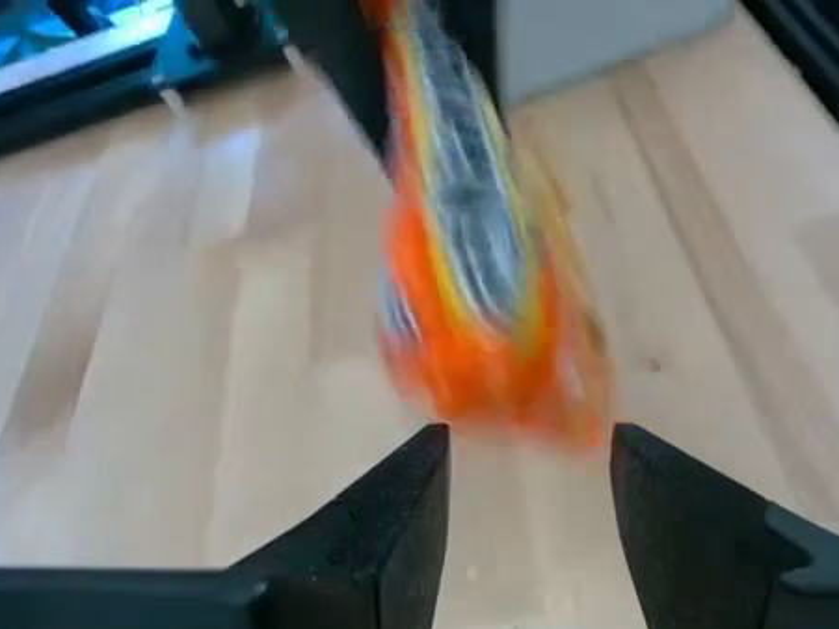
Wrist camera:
Question: Verify: TCP axis passes within 3 cm of the orange Maruchan noodle packet. Answer yes or no.
Answer: yes

Question: How far must the end effector move forward until its tips are level with the orange Maruchan noodle packet?
Answer: around 2.2 cm

